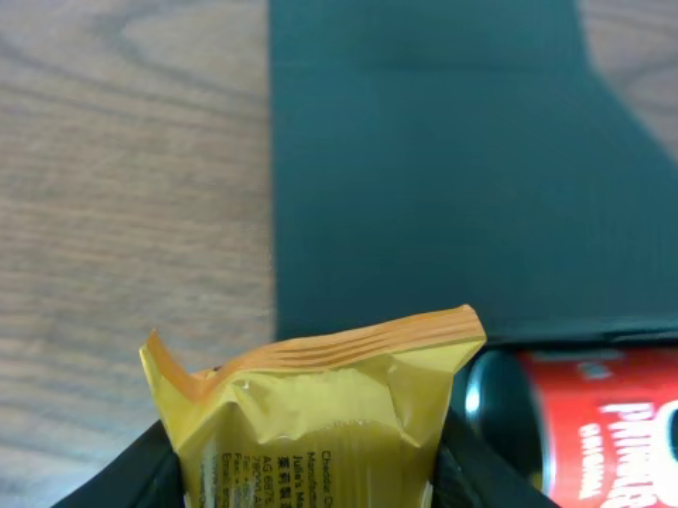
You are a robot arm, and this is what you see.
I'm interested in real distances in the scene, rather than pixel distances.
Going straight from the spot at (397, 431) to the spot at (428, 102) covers 9.4 inches.
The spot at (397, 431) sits 2.9 inches from the camera.
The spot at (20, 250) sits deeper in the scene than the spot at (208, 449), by 6.0 inches.
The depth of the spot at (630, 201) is 11.0 inches.
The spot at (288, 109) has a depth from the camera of 10.3 inches.
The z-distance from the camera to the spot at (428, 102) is 10.8 inches.
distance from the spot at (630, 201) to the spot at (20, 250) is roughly 13.4 inches
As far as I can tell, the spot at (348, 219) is 9.9 inches from the camera.
